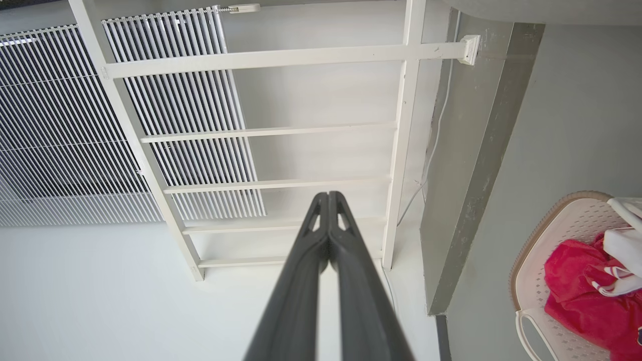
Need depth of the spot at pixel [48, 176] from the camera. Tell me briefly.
105.3 cm or so.
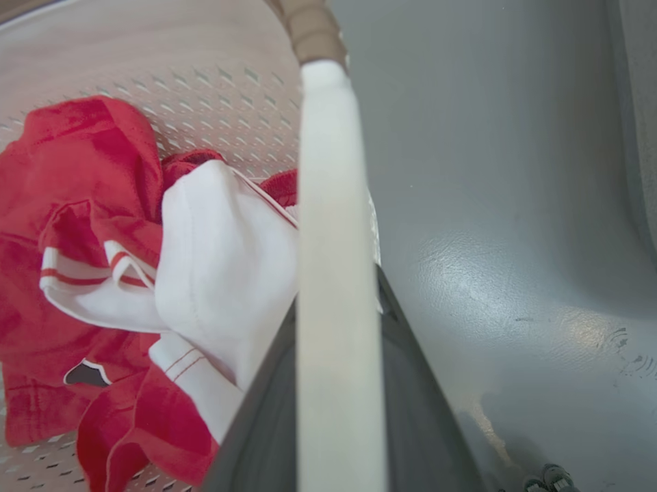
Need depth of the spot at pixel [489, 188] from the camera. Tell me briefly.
33.8 cm or so.
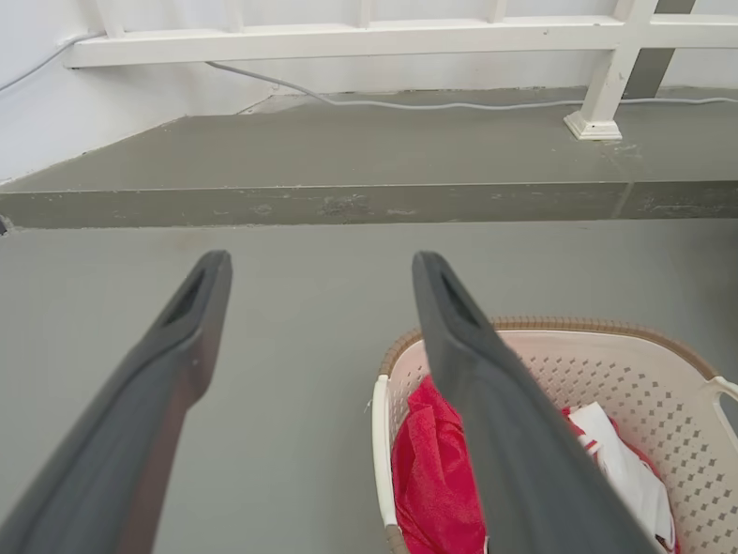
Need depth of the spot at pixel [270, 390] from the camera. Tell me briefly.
53.5 cm or so.
